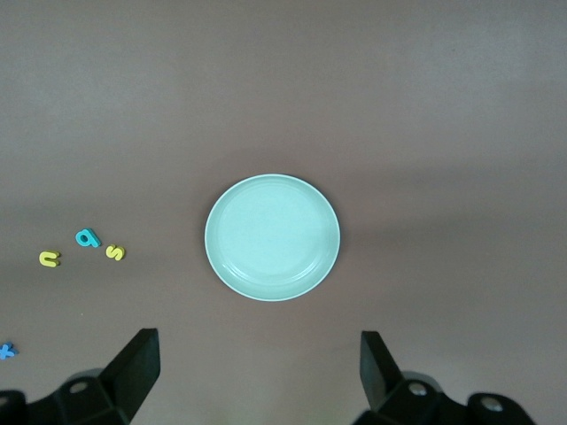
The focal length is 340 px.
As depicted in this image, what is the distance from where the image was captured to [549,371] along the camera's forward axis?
0.620 m

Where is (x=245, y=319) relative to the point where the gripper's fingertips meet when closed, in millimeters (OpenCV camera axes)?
(-55, 114, 402)

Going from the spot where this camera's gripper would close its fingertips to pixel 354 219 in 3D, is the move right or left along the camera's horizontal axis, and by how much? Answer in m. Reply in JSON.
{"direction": "right", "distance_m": 0.117}

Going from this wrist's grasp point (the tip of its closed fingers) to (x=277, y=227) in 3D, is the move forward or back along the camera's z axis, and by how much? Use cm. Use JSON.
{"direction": "forward", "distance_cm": 36.0}

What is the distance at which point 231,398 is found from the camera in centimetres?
60.8

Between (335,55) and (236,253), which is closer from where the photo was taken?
(335,55)

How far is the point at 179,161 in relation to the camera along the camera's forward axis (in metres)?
0.492

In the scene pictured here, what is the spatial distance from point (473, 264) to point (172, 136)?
51.0 cm

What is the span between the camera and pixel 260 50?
45.7 cm

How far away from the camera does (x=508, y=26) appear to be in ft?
1.514

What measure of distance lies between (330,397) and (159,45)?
629 mm

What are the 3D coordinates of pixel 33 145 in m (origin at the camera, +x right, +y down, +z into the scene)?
(-0.355, -0.096, 0.477)

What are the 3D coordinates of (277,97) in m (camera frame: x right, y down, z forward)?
(-0.011, -0.161, 0.474)

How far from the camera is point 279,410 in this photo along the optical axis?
619 millimetres

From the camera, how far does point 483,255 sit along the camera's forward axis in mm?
552

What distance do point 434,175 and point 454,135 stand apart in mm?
63

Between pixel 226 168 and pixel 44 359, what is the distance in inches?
17.70

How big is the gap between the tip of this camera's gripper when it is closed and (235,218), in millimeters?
361

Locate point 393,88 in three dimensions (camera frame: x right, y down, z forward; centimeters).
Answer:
(15.1, -17.5, 47.7)

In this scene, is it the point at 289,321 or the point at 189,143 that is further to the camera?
the point at 289,321

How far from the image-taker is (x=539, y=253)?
556 mm

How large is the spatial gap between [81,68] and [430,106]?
48.1 cm

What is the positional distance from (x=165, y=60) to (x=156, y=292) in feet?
1.137

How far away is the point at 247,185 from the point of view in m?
0.496
